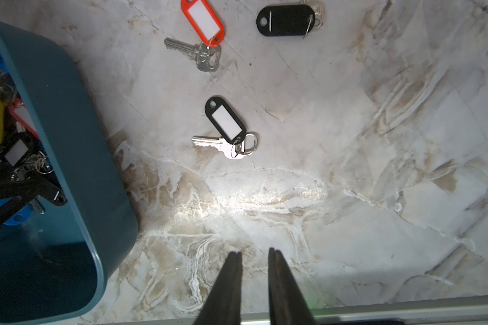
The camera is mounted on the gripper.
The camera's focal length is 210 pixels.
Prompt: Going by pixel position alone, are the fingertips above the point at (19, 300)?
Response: Yes

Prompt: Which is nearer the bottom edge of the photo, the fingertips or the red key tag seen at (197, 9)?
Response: The fingertips

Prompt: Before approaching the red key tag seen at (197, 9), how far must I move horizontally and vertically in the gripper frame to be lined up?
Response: Left by 5.3 cm, up by 10.5 cm

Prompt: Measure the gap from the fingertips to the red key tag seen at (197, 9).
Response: Approx. 18.8 cm

